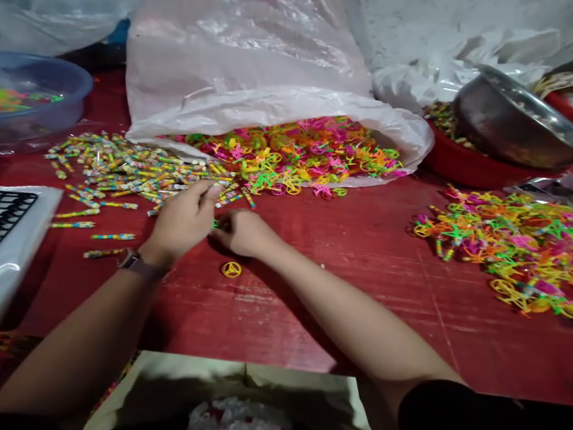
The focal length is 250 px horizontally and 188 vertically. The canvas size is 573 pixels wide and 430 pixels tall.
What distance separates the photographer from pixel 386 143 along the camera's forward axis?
684mm

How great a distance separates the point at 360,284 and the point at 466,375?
192 mm

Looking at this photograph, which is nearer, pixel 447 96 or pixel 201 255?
pixel 201 255

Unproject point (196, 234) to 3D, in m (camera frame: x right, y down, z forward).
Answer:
(-0.112, 0.032, 0.304)

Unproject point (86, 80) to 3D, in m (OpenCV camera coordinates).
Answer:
(-0.452, -0.401, 0.482)

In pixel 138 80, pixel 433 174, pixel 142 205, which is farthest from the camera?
pixel 433 174

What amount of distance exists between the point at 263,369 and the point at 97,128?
2.405 feet

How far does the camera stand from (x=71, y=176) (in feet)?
1.433

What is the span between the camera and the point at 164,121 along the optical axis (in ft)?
1.277

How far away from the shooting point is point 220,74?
39.5 cm

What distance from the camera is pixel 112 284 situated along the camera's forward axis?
26.6 cm

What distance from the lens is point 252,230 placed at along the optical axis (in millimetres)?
357

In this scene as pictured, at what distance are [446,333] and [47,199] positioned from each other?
693 mm

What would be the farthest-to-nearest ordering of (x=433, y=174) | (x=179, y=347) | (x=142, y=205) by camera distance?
(x=433, y=174)
(x=142, y=205)
(x=179, y=347)

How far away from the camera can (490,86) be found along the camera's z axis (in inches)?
19.25

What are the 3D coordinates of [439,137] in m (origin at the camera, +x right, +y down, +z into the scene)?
(0.342, -0.236, 0.604)

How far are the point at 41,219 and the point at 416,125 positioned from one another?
2.462 feet

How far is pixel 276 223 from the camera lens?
48.5cm

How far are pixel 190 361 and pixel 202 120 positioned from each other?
50.7 cm

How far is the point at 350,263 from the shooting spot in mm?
475

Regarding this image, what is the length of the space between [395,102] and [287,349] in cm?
94.9

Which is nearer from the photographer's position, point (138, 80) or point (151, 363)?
point (151, 363)

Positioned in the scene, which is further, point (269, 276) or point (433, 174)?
point (433, 174)
